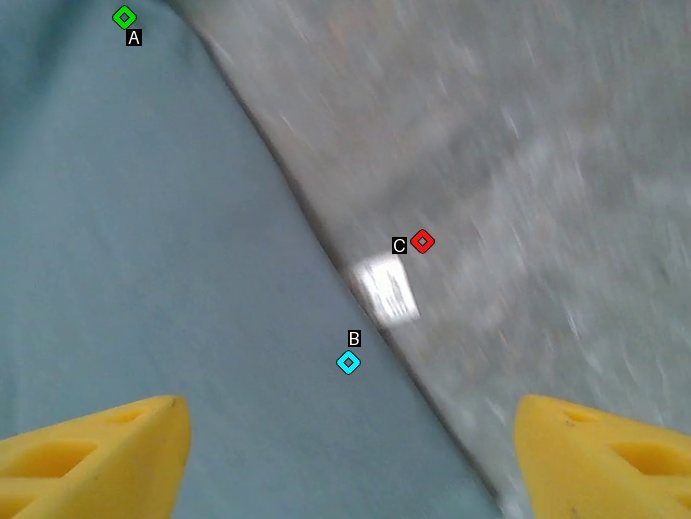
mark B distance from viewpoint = 22.5 cm.
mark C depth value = 21.5 cm.
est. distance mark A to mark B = 30.7 cm.
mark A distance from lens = 31.8 cm.
